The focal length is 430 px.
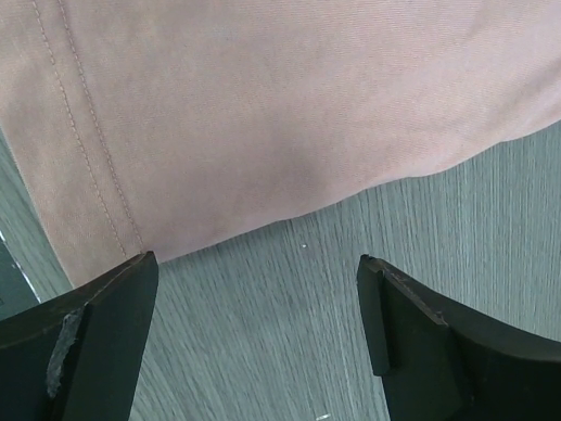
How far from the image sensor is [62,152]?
0.131m

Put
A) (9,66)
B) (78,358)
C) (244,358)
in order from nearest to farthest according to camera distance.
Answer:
(78,358), (9,66), (244,358)

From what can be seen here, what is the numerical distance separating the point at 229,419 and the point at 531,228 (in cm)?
19.8

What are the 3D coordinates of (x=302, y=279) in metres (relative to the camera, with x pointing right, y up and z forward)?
(0.010, -0.032, 0.197)

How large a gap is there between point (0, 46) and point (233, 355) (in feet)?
0.496

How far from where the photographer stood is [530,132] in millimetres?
206

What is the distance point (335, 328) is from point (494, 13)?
158 mm

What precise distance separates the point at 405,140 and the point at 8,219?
155mm

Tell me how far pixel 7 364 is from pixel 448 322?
0.081 meters

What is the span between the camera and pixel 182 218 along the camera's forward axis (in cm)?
15.4

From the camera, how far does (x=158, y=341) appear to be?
0.180 metres

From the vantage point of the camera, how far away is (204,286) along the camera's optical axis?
0.179 m

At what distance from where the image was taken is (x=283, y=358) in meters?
0.210

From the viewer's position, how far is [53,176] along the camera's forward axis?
132mm

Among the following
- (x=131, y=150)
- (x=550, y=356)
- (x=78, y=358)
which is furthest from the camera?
(x=131, y=150)

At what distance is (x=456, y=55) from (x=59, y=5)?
0.484 feet

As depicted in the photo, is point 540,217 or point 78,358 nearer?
point 78,358

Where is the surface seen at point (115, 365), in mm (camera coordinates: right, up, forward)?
(-43, -40, 109)

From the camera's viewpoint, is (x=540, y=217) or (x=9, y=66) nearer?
(x=9, y=66)

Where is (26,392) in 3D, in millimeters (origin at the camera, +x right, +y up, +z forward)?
(-42, -30, 68)

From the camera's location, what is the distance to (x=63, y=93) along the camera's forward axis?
12.5cm

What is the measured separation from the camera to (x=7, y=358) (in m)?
0.063
